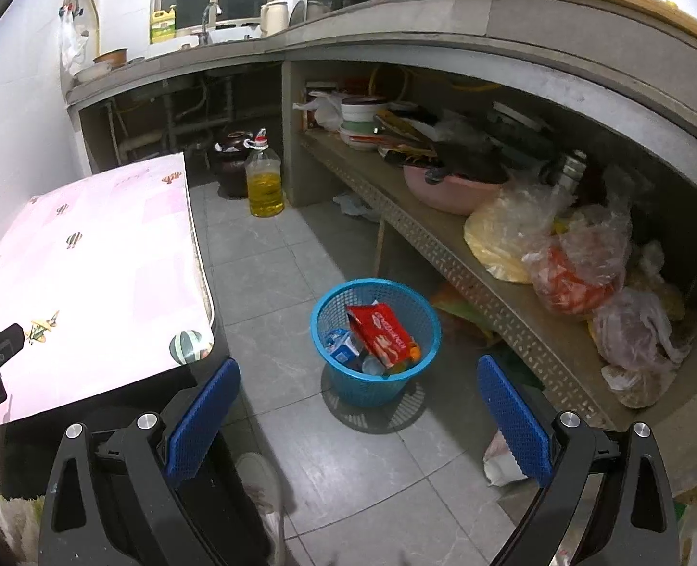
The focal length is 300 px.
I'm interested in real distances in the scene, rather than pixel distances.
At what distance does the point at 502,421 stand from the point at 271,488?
53.5cm

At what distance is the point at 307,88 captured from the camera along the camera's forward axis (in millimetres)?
919

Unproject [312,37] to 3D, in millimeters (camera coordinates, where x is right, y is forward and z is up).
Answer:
(-91, 514, 572)

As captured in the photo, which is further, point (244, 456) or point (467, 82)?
point (467, 82)

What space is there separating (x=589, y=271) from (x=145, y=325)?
1.584 ft

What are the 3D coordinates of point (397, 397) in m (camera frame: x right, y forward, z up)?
(0.111, 0.651, -0.268)

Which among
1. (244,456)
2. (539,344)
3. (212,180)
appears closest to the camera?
(539,344)

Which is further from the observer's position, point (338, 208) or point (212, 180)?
point (212, 180)

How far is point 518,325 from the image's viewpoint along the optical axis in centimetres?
37.3

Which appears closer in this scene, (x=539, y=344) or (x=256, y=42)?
(x=539, y=344)

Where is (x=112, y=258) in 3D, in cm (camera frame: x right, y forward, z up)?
(-29.0, 27.7, 2.8)

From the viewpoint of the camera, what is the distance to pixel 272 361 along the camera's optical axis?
71.9 cm

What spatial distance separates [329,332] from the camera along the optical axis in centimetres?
61.1

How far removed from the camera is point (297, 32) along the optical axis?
1.899 ft

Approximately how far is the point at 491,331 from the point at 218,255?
93.1 centimetres

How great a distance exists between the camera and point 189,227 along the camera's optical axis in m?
0.324

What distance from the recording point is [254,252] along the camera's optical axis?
103.4 centimetres

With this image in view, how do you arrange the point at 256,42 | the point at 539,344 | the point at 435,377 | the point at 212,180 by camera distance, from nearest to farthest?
the point at 539,344 → the point at 435,377 → the point at 256,42 → the point at 212,180

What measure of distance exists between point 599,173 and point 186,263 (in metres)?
0.782

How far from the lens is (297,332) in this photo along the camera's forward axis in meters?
0.790

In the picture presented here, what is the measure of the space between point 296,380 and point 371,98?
2.692 feet

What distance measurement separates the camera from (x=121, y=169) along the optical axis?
19.91 inches

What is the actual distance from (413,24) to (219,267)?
3.034 feet
